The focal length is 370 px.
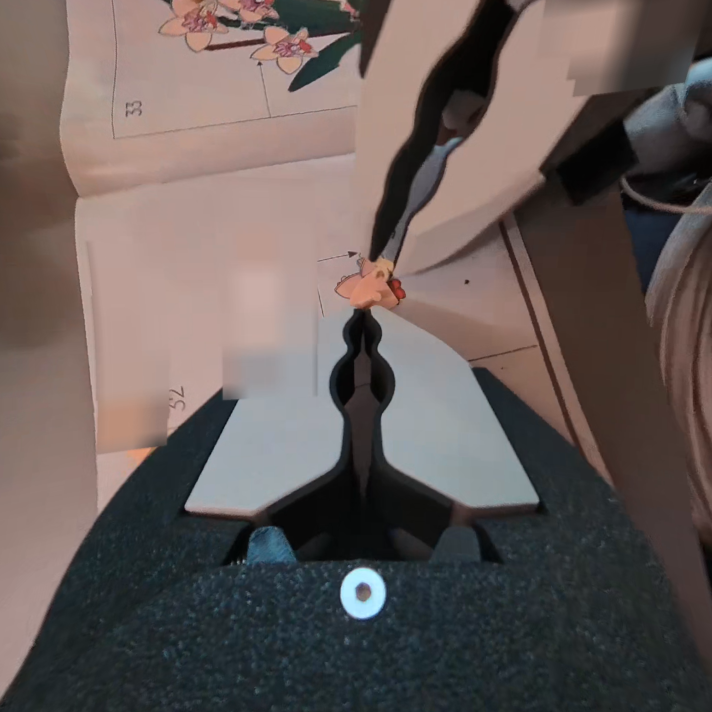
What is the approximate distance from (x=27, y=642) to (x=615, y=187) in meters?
0.28

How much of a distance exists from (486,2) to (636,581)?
0.427ft

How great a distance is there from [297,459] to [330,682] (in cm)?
3.5

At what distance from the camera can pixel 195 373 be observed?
14.1cm

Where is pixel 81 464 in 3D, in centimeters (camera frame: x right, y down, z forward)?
(-9.6, 3.7, 13.5)

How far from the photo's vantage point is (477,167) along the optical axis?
103mm

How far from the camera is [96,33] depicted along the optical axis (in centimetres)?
16.6

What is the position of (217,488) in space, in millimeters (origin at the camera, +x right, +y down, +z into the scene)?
(-25, 24, 70)

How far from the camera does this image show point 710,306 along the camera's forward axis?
16.3 centimetres

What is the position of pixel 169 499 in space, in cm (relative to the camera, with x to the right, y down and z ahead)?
(-3.3, 2.5, 6.8)

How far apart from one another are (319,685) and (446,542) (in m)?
0.03

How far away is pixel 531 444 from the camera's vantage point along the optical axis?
0.07m

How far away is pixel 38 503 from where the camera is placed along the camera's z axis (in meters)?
0.13

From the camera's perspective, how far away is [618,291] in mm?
151

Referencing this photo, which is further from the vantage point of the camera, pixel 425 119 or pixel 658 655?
pixel 425 119

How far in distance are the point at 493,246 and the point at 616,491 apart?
0.343 feet

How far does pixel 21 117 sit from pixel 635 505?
29.4 centimetres

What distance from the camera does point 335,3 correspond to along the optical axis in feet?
0.57

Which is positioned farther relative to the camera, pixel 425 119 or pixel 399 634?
pixel 425 119

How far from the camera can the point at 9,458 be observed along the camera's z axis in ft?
0.44
